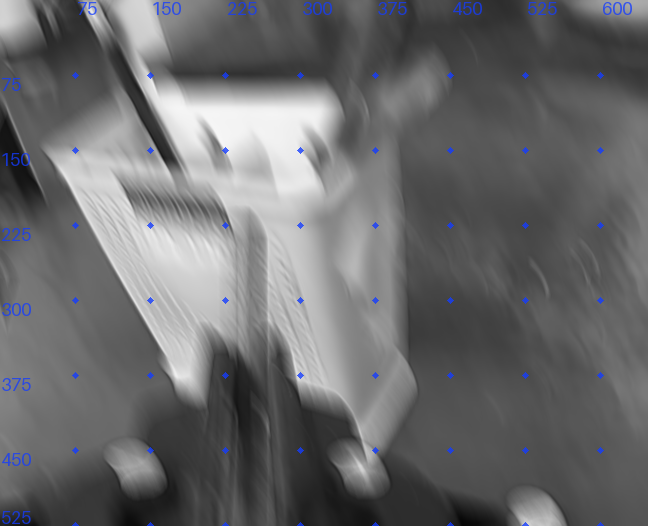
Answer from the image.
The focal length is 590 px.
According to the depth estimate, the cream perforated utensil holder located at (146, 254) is 9.8 inches from the camera.
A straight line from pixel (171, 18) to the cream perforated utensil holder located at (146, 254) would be 32.1 inches long.
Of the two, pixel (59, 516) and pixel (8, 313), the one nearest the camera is pixel (59, 516).
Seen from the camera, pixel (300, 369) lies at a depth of 10.0 inches.
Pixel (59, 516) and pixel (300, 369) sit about 7.5 inches from each other.
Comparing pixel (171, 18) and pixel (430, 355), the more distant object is pixel (171, 18).
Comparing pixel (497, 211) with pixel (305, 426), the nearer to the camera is pixel (305, 426).
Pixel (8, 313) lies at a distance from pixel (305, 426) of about 16.1 inches.
